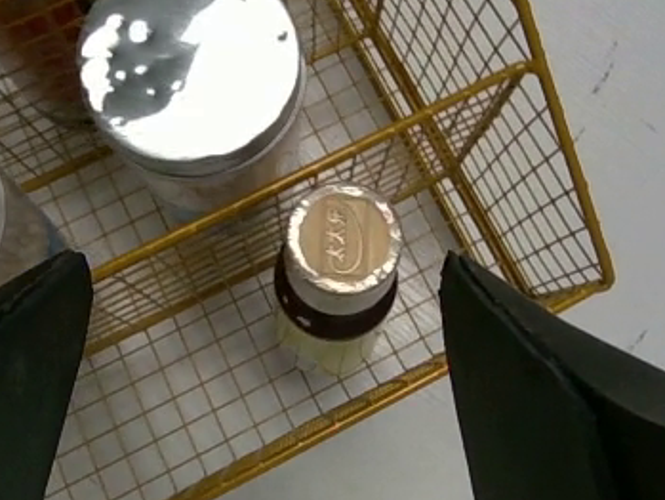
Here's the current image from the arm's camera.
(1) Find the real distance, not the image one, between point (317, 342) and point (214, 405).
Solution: Roughly 136 millimeters.
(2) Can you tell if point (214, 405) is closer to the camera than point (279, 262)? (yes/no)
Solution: no
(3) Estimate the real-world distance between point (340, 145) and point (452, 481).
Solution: roughly 168 millimeters
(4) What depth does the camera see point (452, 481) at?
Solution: Around 355 millimeters.
